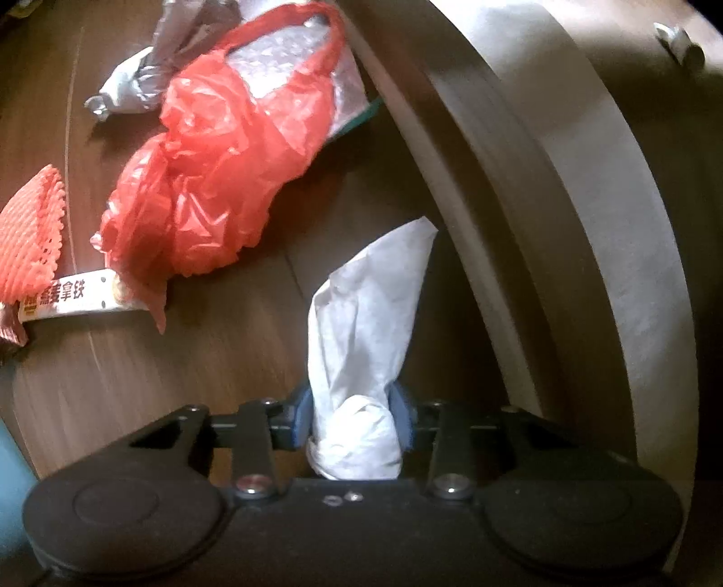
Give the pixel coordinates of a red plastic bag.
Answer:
(217,172)

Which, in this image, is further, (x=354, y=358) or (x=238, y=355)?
(x=238, y=355)

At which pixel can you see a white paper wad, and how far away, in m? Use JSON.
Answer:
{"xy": [366, 316], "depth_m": 0.114}

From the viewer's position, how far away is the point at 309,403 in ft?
0.352

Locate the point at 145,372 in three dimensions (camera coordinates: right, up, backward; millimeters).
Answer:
(-104, -37, -143)

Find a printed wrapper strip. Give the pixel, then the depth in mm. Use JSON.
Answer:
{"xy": [77, 298], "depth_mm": 134}

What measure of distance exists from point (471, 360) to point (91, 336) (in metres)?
0.202

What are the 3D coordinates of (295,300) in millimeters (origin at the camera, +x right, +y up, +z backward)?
(-27, -1, -156)

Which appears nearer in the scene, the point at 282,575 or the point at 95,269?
the point at 282,575

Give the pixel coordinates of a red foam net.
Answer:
(27, 239)

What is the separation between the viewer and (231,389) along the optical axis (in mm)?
154

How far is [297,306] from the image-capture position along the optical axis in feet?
0.512

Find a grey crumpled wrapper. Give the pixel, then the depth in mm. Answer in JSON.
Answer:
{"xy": [136, 86], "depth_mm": 142}

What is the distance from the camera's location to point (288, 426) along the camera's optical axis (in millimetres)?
88

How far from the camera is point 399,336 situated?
119 millimetres

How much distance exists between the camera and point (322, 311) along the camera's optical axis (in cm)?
11.3

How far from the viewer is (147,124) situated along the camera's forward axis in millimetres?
156

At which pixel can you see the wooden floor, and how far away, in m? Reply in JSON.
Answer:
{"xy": [158, 384], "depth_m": 0.146}

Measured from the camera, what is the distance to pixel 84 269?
15.0 centimetres

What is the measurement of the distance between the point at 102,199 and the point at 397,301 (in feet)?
0.574

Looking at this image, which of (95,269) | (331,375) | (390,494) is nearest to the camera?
(390,494)

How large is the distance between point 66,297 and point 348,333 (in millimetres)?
157

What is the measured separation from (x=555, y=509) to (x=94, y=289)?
19.6 centimetres
